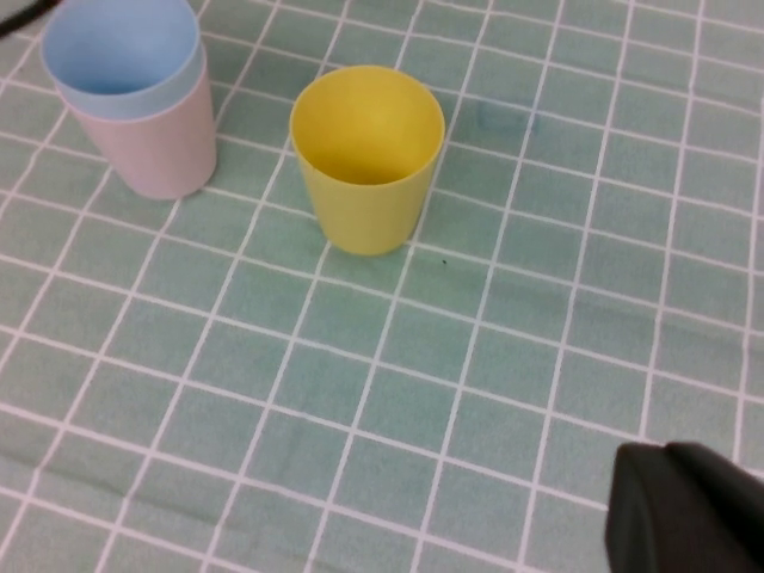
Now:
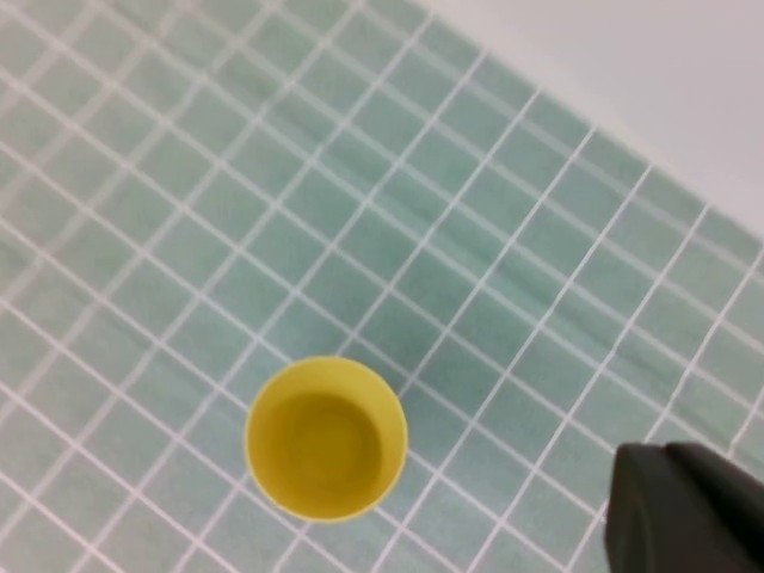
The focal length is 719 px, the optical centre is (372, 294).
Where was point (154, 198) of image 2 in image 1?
out of view
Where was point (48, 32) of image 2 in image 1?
out of view
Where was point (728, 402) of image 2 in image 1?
[527, 42]
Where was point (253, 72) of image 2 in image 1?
out of view
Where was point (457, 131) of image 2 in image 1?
out of view
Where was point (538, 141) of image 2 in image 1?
out of view
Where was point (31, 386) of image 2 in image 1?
out of view
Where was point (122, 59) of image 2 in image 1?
out of view
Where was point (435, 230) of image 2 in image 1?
out of view
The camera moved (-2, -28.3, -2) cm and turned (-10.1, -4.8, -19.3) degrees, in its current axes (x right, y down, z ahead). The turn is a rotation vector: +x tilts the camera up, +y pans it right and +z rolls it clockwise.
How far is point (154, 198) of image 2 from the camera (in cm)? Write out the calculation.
In image 1: out of view, so can't triangulate
Depth ≈ 49.2 cm
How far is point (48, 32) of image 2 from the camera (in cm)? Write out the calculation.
In image 1: out of view, so can't triangulate
Depth ≈ 51.7 cm
